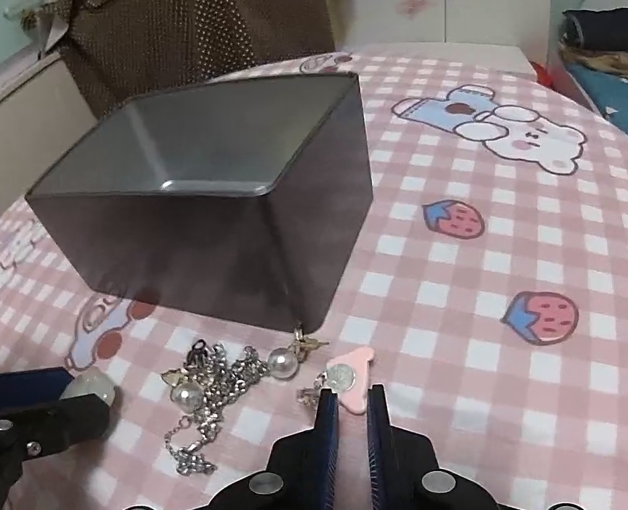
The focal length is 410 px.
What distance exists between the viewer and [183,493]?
0.407ft

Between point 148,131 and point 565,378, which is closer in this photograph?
point 565,378

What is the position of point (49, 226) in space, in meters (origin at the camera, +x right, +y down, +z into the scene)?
(-0.131, -0.018, 0.176)

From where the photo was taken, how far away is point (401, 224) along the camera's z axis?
198mm

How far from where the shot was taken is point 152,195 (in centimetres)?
13.0

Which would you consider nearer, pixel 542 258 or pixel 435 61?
pixel 542 258

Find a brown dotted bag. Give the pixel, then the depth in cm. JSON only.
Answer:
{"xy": [195, 19], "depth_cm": 69.5}

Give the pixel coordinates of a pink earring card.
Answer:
[363, 377]

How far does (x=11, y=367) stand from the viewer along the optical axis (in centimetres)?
18.4

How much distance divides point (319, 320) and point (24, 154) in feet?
2.997

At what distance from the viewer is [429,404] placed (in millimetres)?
132

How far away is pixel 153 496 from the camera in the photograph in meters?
0.124

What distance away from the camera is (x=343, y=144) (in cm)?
16.1

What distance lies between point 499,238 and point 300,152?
0.107 metres

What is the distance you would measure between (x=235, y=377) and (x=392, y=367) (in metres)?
0.060

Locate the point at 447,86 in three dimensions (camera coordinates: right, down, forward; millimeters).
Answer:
(104, -139, 305)

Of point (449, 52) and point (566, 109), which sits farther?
point (449, 52)

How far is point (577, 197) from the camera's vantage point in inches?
7.51

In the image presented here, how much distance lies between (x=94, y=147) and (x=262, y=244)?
0.146 metres
